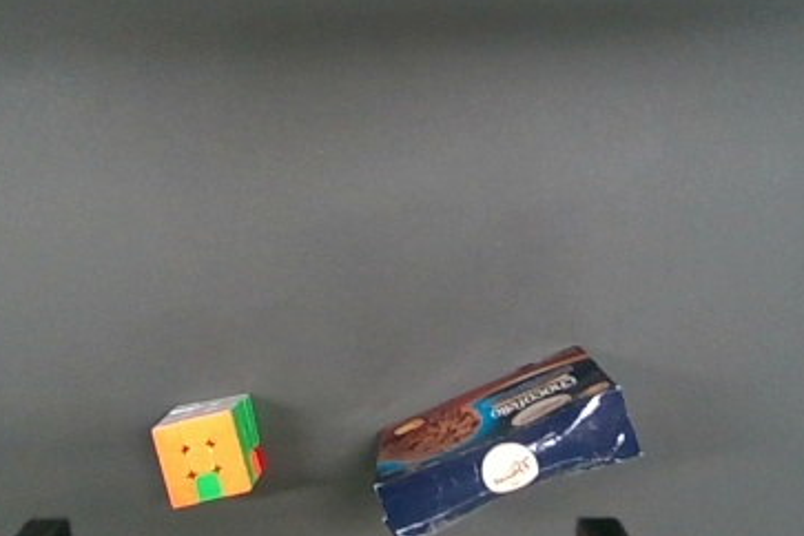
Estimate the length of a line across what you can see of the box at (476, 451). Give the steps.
Actual size ≈ 15.5 cm
Endpoints: (377, 491), (622, 394)
Size in pixels = sqrt((622 - 377)^2 + (491 - 394)^2) = 264 px
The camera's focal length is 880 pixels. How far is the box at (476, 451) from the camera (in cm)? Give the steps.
Depth = focal length * actual size / size in pixels = 880 * 15.5 / 264 = 51.7 cm
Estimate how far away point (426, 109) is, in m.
0.618
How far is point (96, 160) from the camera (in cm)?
62.3
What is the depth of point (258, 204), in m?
0.622
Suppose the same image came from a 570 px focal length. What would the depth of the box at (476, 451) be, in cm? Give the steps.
Depth = focal length * actual size / size in pixels = 570 * 15.5 / 264 = 33.5 cm
